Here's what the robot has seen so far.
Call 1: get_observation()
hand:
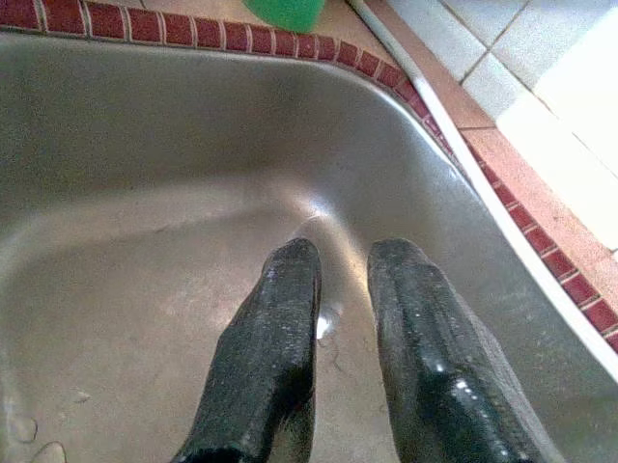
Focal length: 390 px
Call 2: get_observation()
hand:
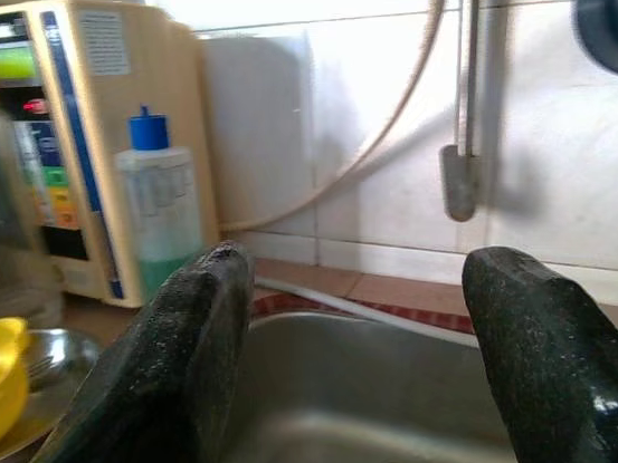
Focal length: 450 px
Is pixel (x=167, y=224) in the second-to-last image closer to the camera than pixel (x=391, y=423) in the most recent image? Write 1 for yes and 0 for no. 1
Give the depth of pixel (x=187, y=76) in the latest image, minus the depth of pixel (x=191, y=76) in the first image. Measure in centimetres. 21.6 centimetres
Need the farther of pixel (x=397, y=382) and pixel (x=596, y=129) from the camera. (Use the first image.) pixel (x=596, y=129)
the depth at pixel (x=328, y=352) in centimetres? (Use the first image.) 32.2 centimetres
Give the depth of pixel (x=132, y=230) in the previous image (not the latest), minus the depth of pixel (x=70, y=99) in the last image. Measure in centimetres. -5.9 centimetres
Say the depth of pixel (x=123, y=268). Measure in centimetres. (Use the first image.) 29.2 centimetres
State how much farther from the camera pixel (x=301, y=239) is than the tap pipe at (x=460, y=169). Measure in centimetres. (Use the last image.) 16.2 centimetres
